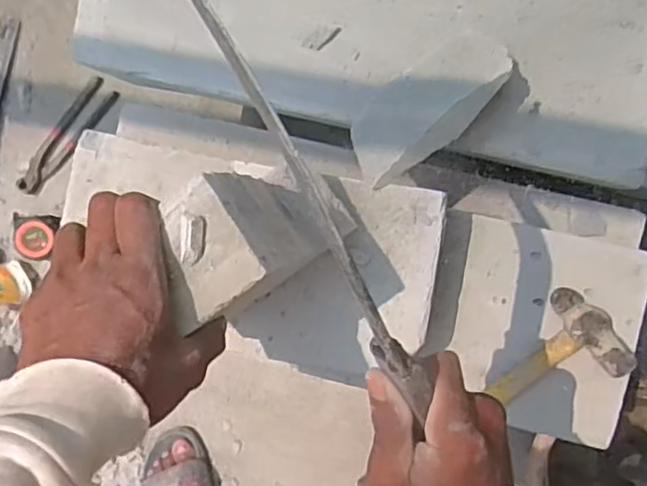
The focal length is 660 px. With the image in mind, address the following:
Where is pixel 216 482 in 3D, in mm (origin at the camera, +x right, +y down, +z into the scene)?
(-173, 386, 1065)

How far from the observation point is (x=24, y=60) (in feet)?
3.606

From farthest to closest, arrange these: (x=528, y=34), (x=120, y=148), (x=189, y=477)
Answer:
1. (x=189, y=477)
2. (x=120, y=148)
3. (x=528, y=34)

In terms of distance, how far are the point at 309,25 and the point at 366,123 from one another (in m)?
0.131

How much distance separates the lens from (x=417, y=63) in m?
0.618

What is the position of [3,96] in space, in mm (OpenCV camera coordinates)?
(-532, -243, 1097)

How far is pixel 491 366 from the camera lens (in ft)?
2.147

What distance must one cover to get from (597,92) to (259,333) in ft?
1.276

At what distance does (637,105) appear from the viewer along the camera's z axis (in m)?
0.615

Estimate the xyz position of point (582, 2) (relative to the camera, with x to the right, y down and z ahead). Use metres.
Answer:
(0.244, -0.226, 0.622)

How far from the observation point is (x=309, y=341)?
1.996ft

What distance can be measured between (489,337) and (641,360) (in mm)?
452

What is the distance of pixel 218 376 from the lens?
104.9cm

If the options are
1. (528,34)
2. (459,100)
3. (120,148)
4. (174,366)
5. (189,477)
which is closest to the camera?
(174,366)

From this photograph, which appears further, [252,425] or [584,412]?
[252,425]

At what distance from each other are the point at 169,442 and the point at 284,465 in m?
0.189

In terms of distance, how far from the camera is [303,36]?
26.24 inches

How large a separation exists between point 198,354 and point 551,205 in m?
0.459

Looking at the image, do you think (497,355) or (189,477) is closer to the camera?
(497,355)

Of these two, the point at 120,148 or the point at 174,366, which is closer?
the point at 174,366

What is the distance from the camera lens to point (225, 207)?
40.8cm

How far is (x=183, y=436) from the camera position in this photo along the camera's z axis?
1.054 m

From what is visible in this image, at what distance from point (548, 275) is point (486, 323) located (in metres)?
0.076
